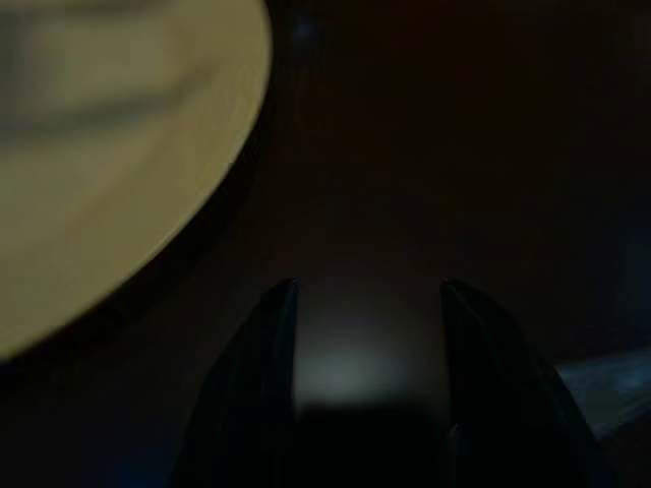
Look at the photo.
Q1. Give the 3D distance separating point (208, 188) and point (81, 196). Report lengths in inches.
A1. Around 2 inches.

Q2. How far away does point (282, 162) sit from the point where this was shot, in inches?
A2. Around 5 inches.

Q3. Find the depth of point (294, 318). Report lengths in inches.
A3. Around 4 inches.

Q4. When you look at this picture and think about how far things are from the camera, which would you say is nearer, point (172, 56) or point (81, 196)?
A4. Point (81, 196).

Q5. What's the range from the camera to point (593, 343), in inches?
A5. Around 4 inches.

